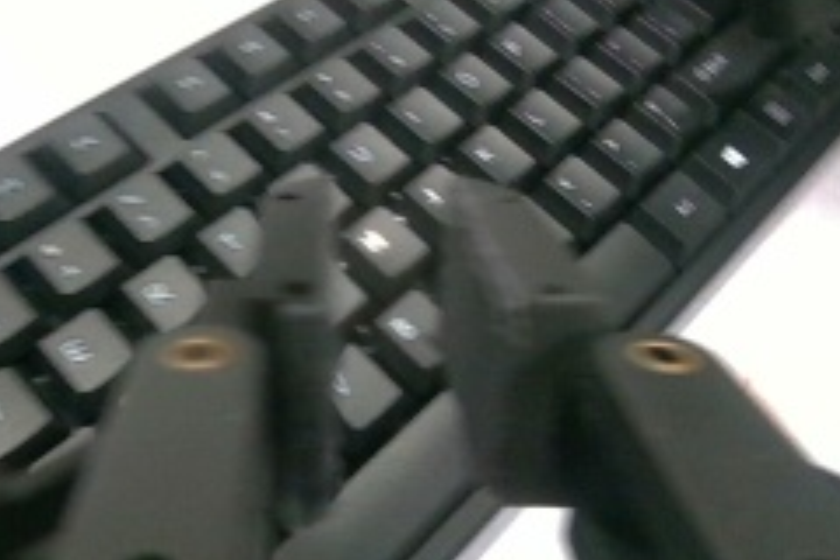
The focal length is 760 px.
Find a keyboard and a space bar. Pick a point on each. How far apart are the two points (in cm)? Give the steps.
Keyboard: pixel (523, 50), depth ≈ 19.5 cm
Space bar: pixel (337, 558), depth ≈ 13.1 cm
Offset in the image plane ≈ 12.0 cm
Depth offset = 19.5 − 13.1 = 6.4 cm
Straight-line distance = √(offset in the image plane² + depth offset²) = √(12.0² + 6.4²) = 13.6 cm
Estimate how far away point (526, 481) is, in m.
0.089
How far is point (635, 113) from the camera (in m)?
0.190
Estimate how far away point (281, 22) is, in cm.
18.9
